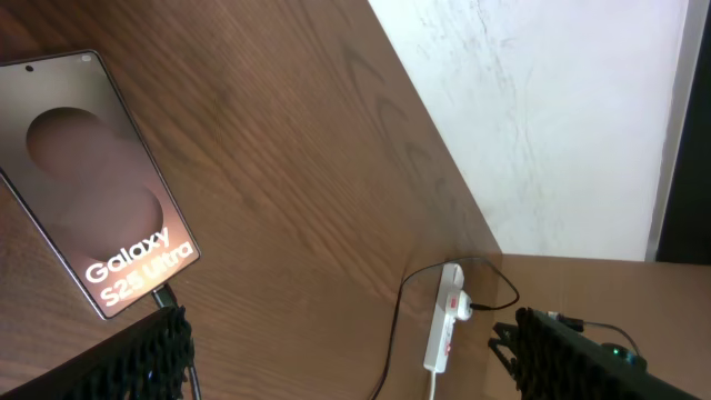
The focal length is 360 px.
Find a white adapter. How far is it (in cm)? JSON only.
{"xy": [452, 309], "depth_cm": 67.0}
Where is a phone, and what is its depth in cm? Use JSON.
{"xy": [82, 177], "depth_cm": 22.5}
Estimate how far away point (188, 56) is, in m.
0.291
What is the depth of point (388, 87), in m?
0.551
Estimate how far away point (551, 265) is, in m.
1.054
